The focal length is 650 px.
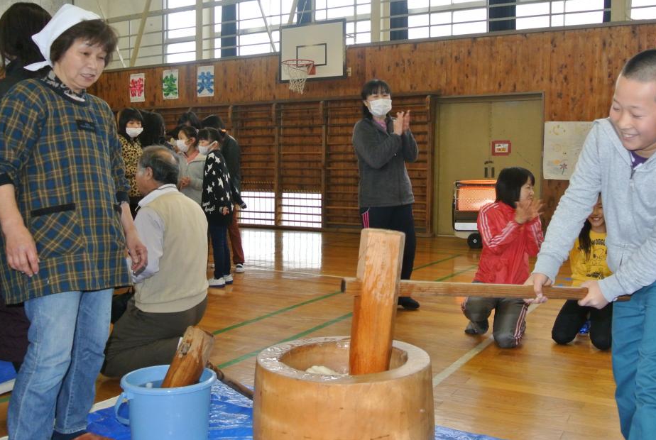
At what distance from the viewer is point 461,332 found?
4.21 meters

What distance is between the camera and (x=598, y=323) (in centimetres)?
383

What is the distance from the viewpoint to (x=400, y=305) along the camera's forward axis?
4964 mm

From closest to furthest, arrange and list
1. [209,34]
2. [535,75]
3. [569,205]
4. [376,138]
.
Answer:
[569,205] → [376,138] → [535,75] → [209,34]

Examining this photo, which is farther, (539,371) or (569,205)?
(539,371)

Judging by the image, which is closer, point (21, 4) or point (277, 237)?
point (21, 4)

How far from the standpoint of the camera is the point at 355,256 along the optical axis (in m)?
7.82

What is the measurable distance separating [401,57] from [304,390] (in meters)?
9.17

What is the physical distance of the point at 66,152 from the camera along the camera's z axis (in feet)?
6.87

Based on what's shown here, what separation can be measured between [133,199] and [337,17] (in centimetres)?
655

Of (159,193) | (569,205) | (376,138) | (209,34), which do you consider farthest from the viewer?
(209,34)

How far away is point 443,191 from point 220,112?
4.46 metres

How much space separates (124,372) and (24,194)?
137 centimetres

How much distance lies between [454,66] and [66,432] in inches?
326

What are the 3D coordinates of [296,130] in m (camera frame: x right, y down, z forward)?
(-0.54, -1.54, 11.18)

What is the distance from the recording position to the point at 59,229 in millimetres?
2061

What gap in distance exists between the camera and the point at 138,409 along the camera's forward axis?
2256 millimetres

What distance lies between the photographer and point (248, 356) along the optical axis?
3602 mm

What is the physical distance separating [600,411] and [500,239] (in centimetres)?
138

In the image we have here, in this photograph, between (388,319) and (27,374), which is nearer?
(388,319)

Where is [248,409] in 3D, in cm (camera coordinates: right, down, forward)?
(-34, 81, 280)

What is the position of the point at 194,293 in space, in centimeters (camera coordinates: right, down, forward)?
(-65, 36, 319)

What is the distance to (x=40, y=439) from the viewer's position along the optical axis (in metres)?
2.14
